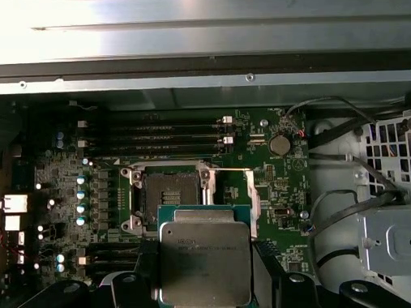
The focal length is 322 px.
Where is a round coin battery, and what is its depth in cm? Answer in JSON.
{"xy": [279, 143], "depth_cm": 32.7}
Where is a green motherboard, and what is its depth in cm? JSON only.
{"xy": [279, 198], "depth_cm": 32.6}
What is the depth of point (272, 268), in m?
0.11
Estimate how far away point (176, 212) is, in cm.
16.1
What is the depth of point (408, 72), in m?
0.19
